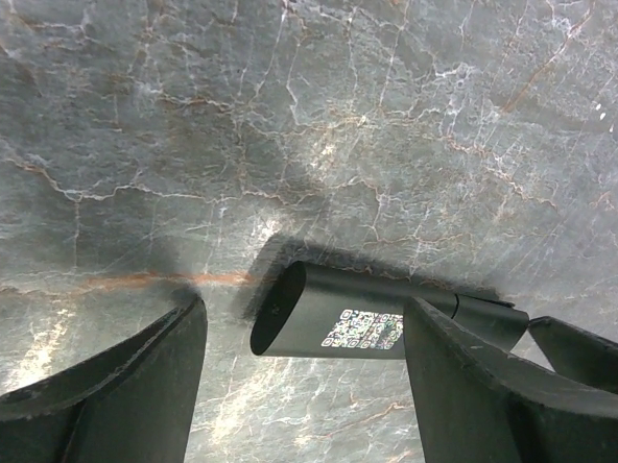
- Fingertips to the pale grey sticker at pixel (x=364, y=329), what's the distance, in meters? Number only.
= 0.037
